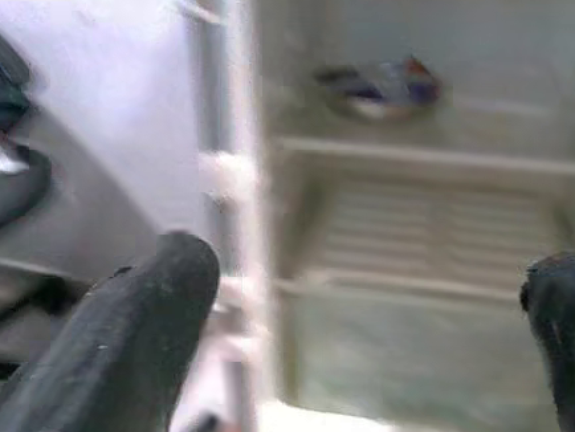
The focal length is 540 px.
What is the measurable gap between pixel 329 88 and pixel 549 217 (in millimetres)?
330

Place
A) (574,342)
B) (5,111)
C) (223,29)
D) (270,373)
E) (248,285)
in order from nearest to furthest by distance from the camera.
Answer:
(574,342)
(223,29)
(248,285)
(270,373)
(5,111)

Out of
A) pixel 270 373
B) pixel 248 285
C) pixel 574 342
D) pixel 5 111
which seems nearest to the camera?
pixel 574 342

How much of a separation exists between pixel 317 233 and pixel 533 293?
55.5cm

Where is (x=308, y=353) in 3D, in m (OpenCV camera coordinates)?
(0.026, 0.173, 0.671)

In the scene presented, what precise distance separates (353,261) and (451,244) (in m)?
0.121

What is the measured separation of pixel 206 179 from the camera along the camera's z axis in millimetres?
467

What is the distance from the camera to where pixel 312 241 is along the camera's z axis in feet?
2.080

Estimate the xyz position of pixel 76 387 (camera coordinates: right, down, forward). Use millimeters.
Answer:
(-23, 19, 60)

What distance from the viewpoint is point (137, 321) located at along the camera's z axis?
0.071m

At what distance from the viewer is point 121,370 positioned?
0.214 feet

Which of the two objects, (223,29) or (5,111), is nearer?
(223,29)

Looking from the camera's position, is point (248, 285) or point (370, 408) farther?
point (370, 408)

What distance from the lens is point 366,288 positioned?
58.5 centimetres

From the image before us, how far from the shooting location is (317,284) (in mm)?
594

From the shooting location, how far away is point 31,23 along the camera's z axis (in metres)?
0.969

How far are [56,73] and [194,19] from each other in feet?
2.270

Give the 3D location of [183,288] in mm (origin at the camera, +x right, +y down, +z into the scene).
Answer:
(-16, 12, 87)

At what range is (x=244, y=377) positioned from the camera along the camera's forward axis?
58.3 cm

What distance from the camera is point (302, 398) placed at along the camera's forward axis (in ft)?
2.320

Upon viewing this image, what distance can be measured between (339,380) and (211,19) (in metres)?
0.468

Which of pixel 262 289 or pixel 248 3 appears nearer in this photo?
pixel 248 3

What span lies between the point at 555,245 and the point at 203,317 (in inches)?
23.90
